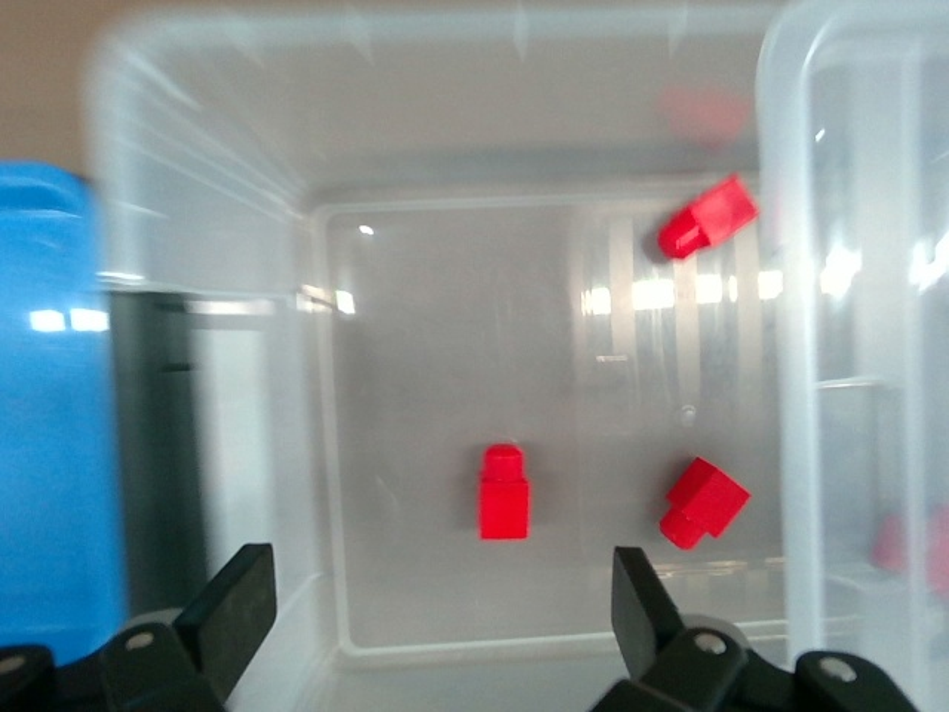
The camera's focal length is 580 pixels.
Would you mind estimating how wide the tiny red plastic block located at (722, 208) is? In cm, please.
3.1 centimetres.

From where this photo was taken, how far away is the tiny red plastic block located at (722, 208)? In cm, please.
35.2 centimetres.

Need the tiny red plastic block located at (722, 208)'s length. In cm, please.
6.0 centimetres.

